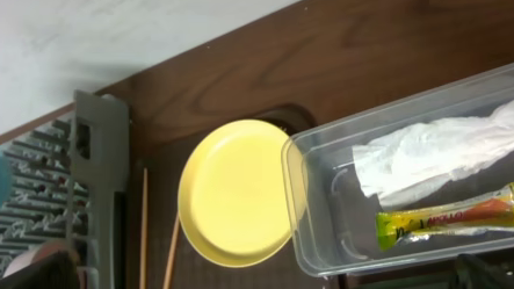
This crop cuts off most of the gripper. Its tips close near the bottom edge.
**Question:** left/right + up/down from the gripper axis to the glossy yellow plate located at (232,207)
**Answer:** 3.7 centimetres left, 20.3 centimetres down

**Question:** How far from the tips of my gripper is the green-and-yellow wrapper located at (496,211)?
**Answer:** 32.5 centimetres

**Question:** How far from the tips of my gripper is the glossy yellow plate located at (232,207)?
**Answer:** 40.2 centimetres

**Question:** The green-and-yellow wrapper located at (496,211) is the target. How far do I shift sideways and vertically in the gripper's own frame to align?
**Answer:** 21.3 centimetres right, 12.1 centimetres down

